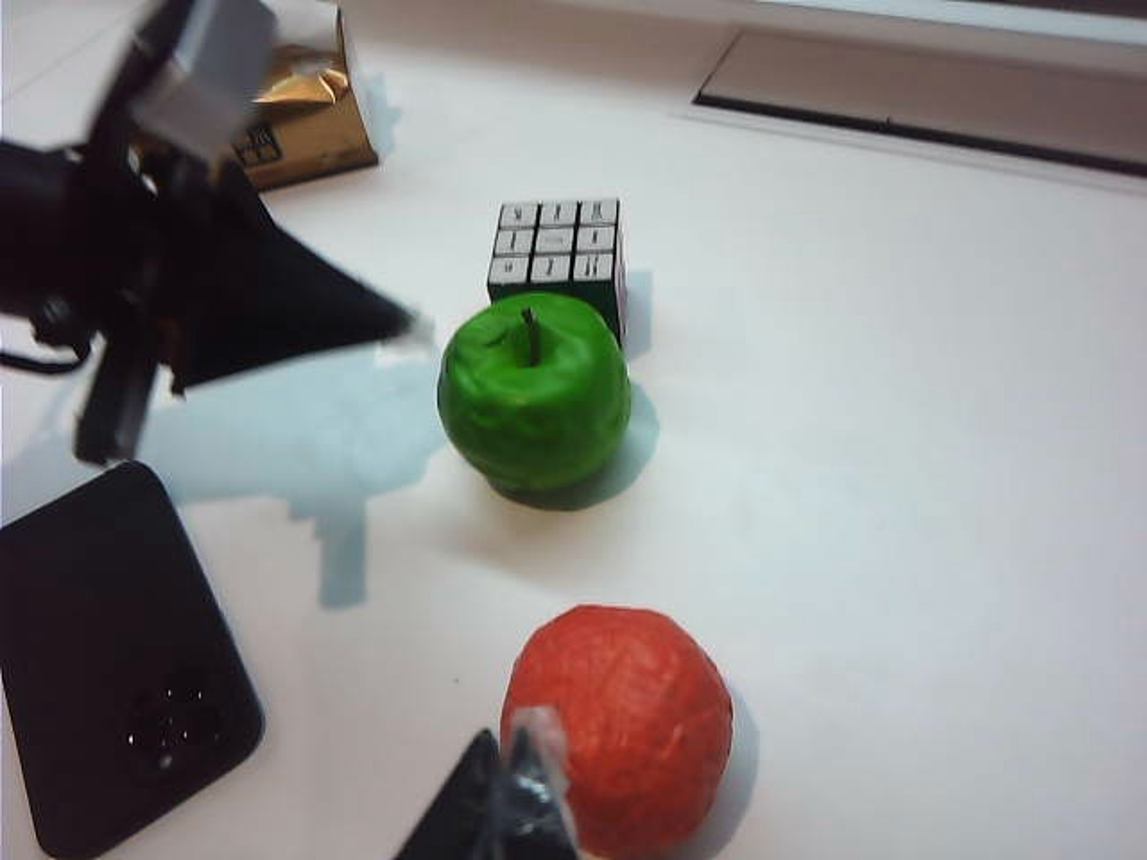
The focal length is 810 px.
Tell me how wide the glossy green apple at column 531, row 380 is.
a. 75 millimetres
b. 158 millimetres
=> a
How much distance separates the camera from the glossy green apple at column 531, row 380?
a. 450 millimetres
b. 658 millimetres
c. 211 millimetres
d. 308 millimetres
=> d
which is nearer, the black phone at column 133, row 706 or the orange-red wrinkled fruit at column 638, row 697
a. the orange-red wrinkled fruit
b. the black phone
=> a
